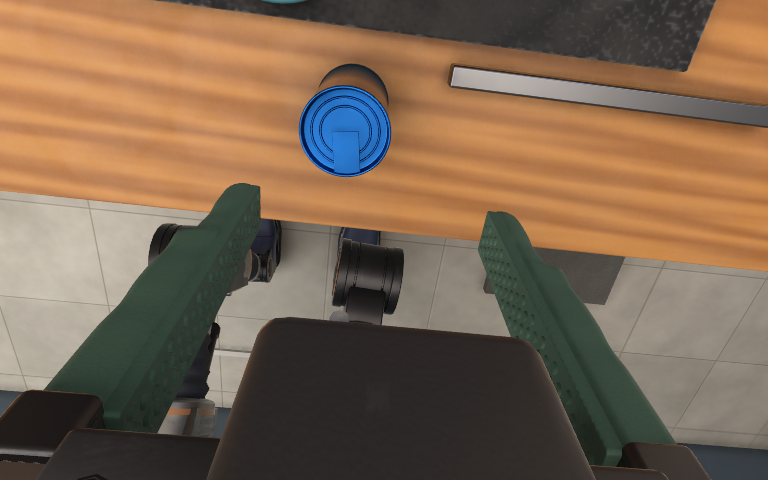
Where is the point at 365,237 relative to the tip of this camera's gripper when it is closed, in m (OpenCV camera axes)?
(-0.042, 0.002, 0.966)

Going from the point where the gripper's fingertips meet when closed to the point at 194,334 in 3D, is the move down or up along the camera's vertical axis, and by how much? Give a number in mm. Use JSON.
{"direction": "down", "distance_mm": 29}

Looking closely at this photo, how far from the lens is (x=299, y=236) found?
119.0cm

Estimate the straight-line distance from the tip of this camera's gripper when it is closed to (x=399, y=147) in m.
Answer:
0.17

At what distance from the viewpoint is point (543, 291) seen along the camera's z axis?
0.12 metres

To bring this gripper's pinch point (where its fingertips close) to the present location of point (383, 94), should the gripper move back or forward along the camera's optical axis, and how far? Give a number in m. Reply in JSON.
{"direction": "forward", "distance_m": 0.102}

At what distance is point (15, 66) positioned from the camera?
0.29 metres

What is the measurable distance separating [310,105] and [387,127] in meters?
0.04

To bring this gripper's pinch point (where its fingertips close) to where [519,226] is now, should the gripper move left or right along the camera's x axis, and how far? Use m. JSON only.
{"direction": "right", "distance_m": 0.050}

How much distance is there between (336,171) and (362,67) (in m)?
0.09

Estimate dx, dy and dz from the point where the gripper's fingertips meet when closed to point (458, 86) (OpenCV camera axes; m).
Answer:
(0.051, -0.089, 0.123)

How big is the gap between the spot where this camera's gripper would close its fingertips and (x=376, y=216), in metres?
0.18

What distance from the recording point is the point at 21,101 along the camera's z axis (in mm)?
305

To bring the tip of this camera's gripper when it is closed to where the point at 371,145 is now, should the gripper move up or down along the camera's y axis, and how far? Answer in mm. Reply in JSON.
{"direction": "up", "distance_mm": 42}

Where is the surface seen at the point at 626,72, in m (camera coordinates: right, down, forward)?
(0.158, -0.109, 0.300)

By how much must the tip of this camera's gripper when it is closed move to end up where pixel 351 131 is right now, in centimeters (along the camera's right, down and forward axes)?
(-1.3, -4.8, 7.0)

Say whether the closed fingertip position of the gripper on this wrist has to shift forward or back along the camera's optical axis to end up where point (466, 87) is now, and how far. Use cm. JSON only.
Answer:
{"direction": "forward", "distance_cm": 12.3}

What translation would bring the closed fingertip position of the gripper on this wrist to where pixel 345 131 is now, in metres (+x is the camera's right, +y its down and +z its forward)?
(-0.016, -0.049, 0.071)

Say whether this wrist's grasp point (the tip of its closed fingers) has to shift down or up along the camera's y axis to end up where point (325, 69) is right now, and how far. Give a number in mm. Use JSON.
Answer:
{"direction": "up", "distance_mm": 102}

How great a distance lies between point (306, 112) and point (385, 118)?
4.0cm
